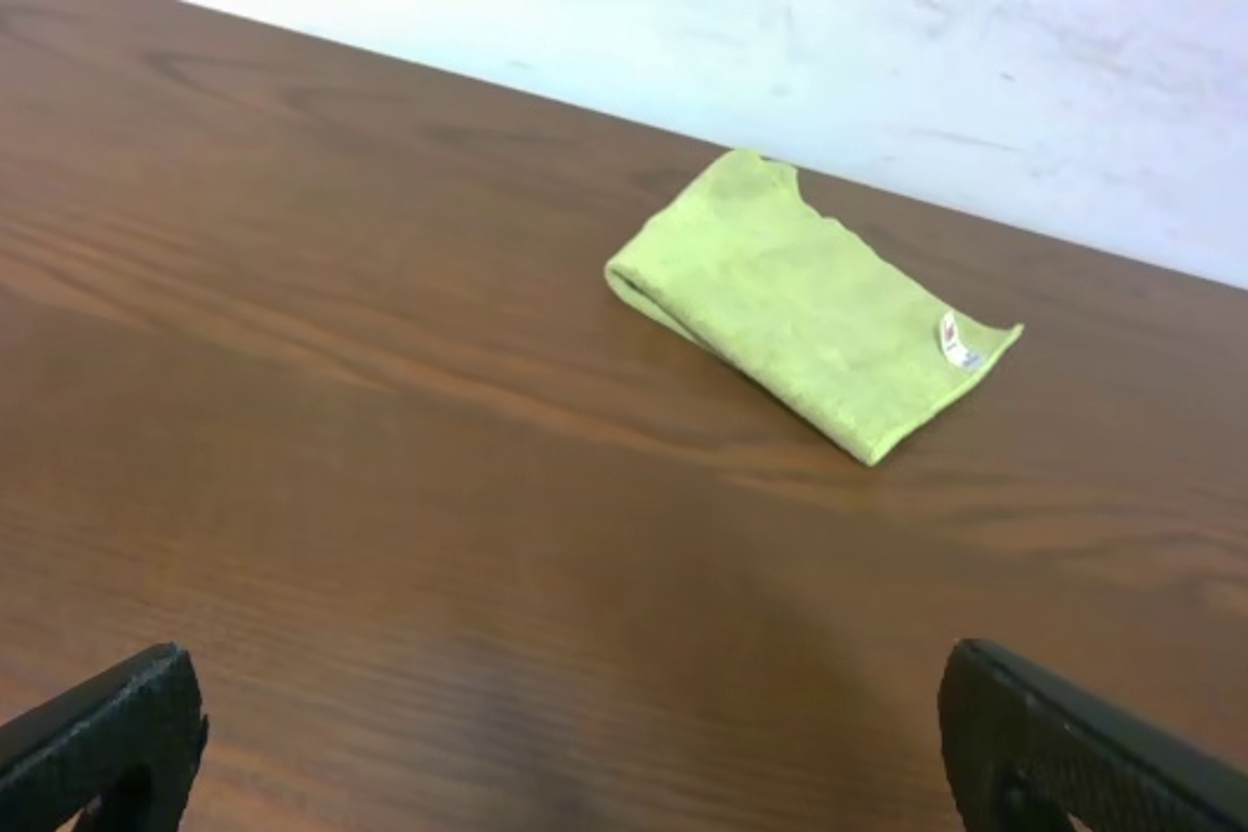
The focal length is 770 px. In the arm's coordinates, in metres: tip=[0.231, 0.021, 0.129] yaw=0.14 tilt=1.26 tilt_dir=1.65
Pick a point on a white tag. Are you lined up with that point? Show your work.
White tag: at (954, 350)
Where the gripper would land if lowered straight down: below the image
Gap right in the image ≈ 0.248 m
Gap up in the image ≈ 0.293 m
Image right, in the arm's axes = (cos(yaw), sin(yaw)) = (cos(0.14), sin(0.14)) = (0.990, 0.140)
Image up, in the arm's axes = (-sin(yaw), cos(yaw)) = (-0.140, 0.990)
Move = gap right · image right + gap up · image up = 0.248 · (0.990, 0.140) + 0.293 · (-0.140, 0.990) = (0.204, 0.325) m
New position = tip + move = (0.231, 0.021) + (0.204, 0.325) = (0.435, 0.346) m
Length of the move = √(0.204² + 0.325²) = 0.384 m
Lined up (within 0.02 m)? 0.384 ≥ 0.02, so no
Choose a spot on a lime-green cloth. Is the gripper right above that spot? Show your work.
Lime-green cloth: at (740, 269)
Where the gripper would land if lowered straight down: below the image
Gap right in the image ≈ 0.121 m
Gap up in the image ≈ 0.316 m
Image right, in the arm's axes = (cos(yaw), sin(yaw)) = (cos(0.14), sin(0.14)) = (0.990, 0.140)
Image up, in the arm's axes = (-sin(yaw), cos(yaw)) = (-0.140, 0.990)
Move = gap right · image right + gap up · image up = 0.121 · (0.990, 0.140) + 0.316 · (-0.140, 0.990) = (0.076, 0.330) m
New position = tip + move = (0.231, 0.021) + (0.076, 0.330) = (0.307, 0.351) m
Length of the move = √(0.076² + 0.330²) = 0.339 m
Lined up (within 0.02 m)? 0.339 ≥ 0.02, so no
